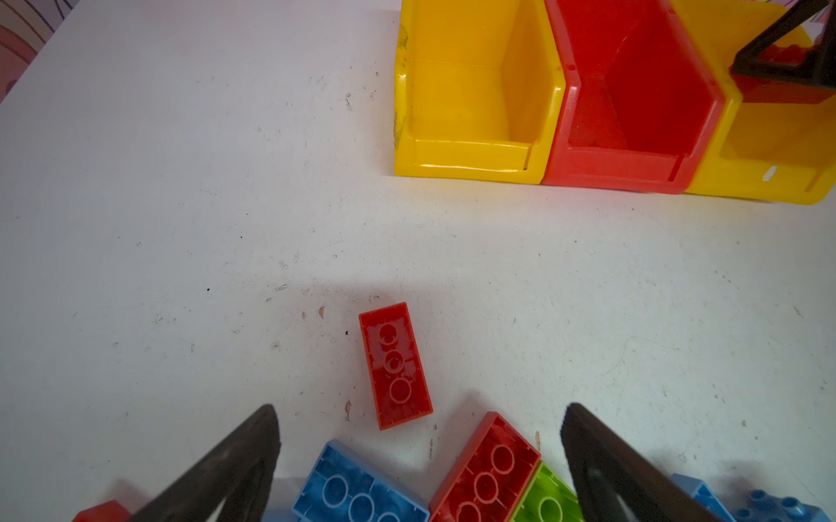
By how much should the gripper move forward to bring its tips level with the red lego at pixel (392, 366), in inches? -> 2.9 in along the approach axis.
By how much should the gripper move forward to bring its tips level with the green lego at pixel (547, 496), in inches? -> 1.0 in along the approach axis.
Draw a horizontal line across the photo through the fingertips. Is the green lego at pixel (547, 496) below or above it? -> In the photo, the green lego at pixel (547, 496) is below the fingertips.
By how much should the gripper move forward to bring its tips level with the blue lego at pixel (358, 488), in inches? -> 1.1 in along the approach axis.
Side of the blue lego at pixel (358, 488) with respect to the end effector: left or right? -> Left!
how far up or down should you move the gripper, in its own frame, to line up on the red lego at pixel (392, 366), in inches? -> The up/down move of the end effector in its own frame that lines it up with the red lego at pixel (392, 366) is 2.0 in down.
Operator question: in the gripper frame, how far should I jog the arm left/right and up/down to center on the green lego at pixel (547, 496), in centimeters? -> Move the gripper 7.1 cm to the right and 9.6 cm down.
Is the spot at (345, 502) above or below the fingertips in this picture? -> The spot at (345, 502) appears below the fingertips in the picture.
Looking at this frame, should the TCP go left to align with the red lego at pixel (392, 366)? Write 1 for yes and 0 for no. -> 1
